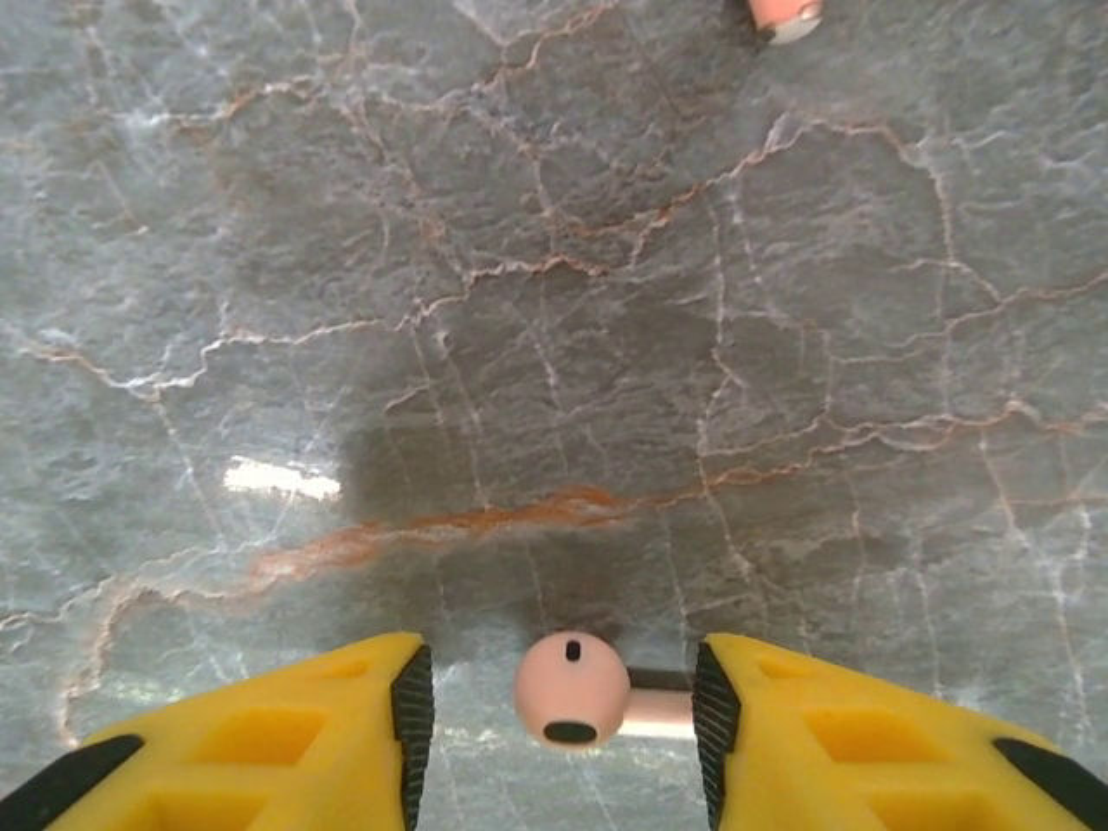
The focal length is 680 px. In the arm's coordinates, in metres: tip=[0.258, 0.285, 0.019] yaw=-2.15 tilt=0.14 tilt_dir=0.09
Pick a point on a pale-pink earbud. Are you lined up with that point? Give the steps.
Pale-pink earbud: at (572, 686)
Going straight down, the gripper lands at: (563, 664)
Error right in the image ≈ 0.002 m
Error up in the image ≈ 0.001 m
Image right, in the arm's axes = (cos(yaw), sin(yaw)) = (cos(-2.15), sin(-2.15)) = (-0.547, -0.837)
Image up, in the arm's axes = (-sin(yaw), cos(yaw)) = (0.837, -0.547)
Move = error right × image right + error up × image up = 0.002 × (-0.547, -0.837) + 0.001 × (0.837, -0.547) = (0.000, -0.002) m
Target = tip + move = (0.258, 0.285) + (0.000, -0.002) = (0.258, 0.283) m
Length of the move = √(0.000² + (-0.002)²) = 0.002 m
Lined up (within 0.02 m)? 0.002 < 0.02, so yes
